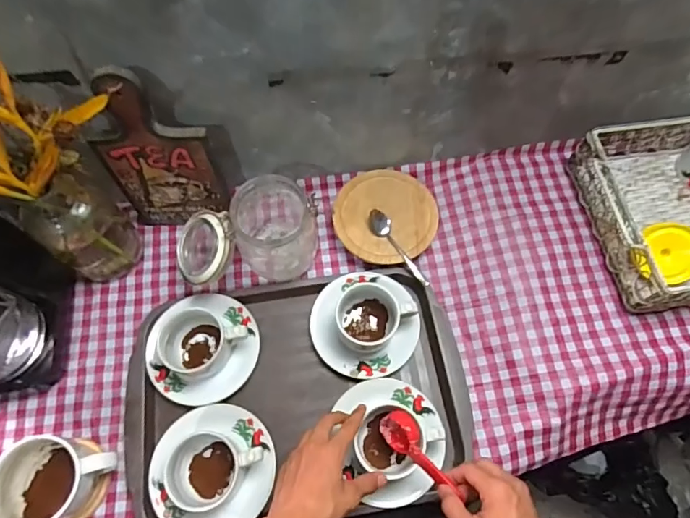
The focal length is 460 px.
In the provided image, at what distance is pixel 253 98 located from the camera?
21.72 inches

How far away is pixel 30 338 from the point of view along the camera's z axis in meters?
0.575

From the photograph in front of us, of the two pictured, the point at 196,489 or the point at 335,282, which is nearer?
the point at 196,489

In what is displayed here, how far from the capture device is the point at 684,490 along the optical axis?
1.090 metres

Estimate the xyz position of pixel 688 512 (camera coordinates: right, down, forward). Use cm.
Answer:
(84.5, 62.4, 112.3)

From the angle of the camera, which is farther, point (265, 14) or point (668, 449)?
point (668, 449)

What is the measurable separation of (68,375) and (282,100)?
0.461 meters

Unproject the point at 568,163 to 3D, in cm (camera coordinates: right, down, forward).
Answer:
(34.1, -14.5, 69.7)

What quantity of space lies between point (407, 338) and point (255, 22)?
1.380 feet

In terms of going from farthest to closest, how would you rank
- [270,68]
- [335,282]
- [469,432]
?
[335,282]
[469,432]
[270,68]

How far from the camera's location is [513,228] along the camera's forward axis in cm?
66.5

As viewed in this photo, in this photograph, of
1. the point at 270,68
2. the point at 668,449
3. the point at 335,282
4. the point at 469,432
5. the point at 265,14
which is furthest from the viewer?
the point at 668,449

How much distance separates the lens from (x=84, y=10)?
1.353ft

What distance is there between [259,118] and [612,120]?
20.14 inches

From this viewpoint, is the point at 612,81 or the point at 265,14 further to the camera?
the point at 612,81

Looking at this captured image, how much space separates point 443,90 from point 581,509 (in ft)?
3.689

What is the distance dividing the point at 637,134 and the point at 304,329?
565mm

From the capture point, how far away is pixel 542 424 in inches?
22.80

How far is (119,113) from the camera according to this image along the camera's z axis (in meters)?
0.503

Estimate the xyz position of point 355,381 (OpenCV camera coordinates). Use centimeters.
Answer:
(1.4, 16.1, 60.0)

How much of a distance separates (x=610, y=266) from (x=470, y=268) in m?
0.188

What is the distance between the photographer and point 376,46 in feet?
1.636

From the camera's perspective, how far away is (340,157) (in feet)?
2.199
